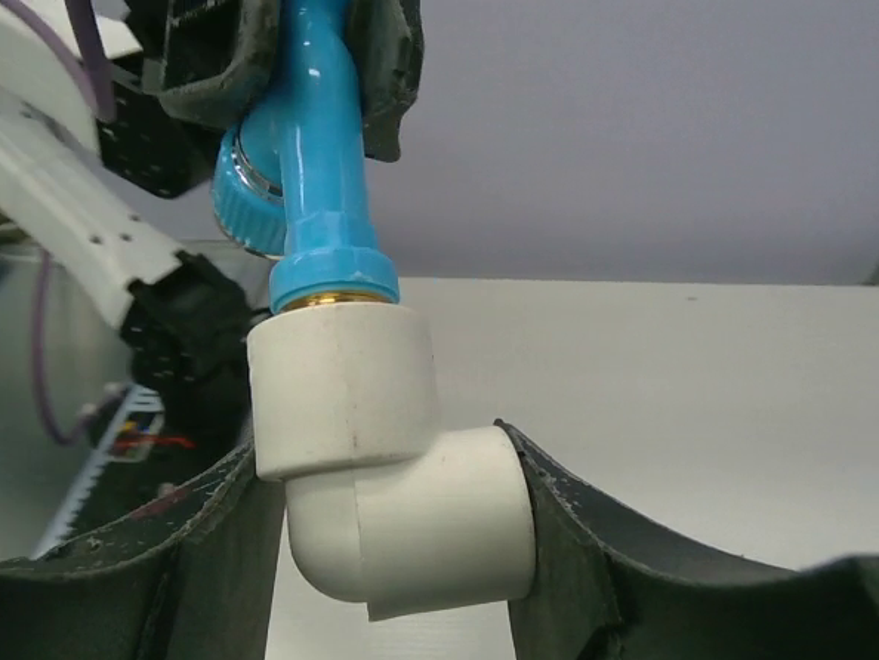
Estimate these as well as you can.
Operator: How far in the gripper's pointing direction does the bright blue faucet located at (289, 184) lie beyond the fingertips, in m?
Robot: Approx. 0.029 meters.
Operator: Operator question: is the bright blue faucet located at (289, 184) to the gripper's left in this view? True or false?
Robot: True
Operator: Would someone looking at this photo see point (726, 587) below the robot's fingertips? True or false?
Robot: True.
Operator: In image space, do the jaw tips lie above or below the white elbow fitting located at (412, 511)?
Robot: Above.
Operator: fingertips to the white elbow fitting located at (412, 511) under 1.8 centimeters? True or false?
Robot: False
